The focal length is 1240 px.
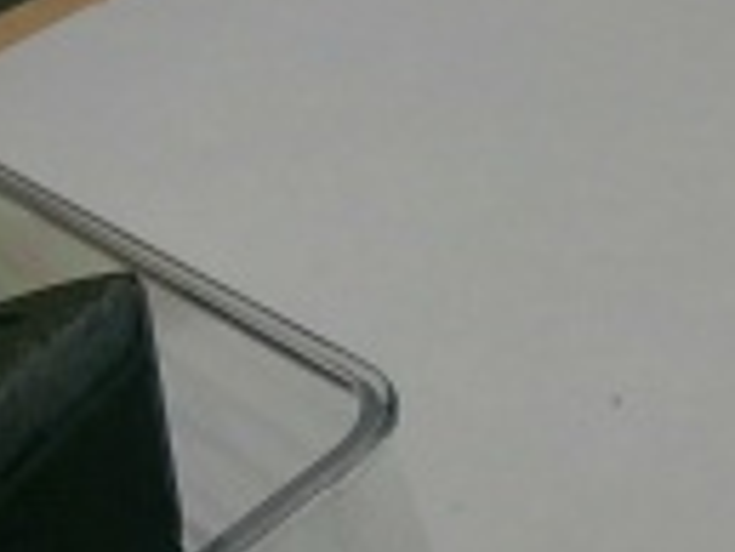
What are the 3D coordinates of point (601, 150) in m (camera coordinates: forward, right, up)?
(0.302, 0.057, 0.031)

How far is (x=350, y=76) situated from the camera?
0.375 meters

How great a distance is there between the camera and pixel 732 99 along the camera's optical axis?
0.305m

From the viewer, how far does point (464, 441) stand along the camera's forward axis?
0.229 metres

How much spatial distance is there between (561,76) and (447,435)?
0.142 m

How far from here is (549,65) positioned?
13.71 inches

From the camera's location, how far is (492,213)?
11.53 inches

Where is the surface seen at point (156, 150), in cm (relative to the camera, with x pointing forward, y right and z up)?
(36.8, -5.6, 3.4)

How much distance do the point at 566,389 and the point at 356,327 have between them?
0.055 metres

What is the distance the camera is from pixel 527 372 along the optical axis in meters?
0.241

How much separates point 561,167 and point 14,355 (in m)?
0.227

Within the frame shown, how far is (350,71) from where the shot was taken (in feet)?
1.246

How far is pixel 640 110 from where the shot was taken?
12.30 inches

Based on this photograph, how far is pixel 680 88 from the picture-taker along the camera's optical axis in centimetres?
31.6

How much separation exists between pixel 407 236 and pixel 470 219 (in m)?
0.015

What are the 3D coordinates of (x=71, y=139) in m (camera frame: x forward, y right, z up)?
(0.390, -0.083, 0.039)

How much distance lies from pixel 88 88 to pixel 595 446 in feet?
0.829

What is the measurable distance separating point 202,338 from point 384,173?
16.7 centimetres
